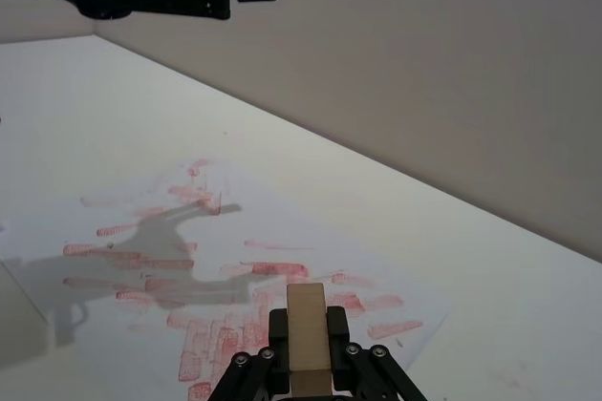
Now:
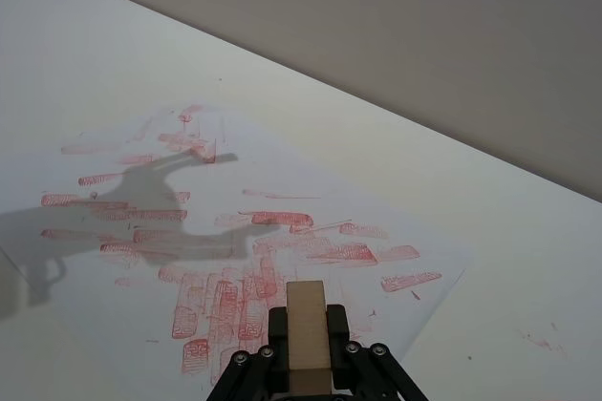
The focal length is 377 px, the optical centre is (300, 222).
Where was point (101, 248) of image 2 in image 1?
[117, 296]
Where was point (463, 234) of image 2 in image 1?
[445, 284]
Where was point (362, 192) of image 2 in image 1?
[353, 243]
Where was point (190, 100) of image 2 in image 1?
[198, 154]
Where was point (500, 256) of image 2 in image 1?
[478, 305]
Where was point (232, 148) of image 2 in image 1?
[236, 199]
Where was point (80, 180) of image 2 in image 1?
[98, 232]
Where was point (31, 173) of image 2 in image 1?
[54, 224]
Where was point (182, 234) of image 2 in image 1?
[190, 280]
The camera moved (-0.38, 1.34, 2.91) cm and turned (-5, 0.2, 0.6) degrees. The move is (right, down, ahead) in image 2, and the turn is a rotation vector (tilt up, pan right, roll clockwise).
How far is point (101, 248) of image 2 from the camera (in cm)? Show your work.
Match in image 1: (117, 296)
Lens distortion: small
Corrected for the turn = (117, 296) rotated by (5, -0.2, -0.6) degrees = (118, 264)
Shift in x = 118 − 101 = 17 px
Pixels from centre = 118 − 300 = -182 px
Depth = (focal length × move right − pixels from centre × move ahead) / shift = (377 × (-0.38) − (-182) × 2.91) / 17 = (-143.26 − (-529.62)) / 17 = 386.36 / 17 = 22.7 cm
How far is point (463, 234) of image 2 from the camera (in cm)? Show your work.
Match in image 1: (445, 284)
Lens distortion: small
Corrected for the turn = (445, 284) rotated by (5, -0.2, -0.6) degrees = (442, 249)
Shift in x = 442 − 463 = -21 px
Pixels from centre = 442 − 300 = 142 px
Depth = (focal length × move right − pixels from centre × move ahead) / shift = (377 × (-0.38) − 142 × 2.91) / (-21) = (-143.26 − 413.22) / (-21) = -556.48 / (-21) = 26.5 cm
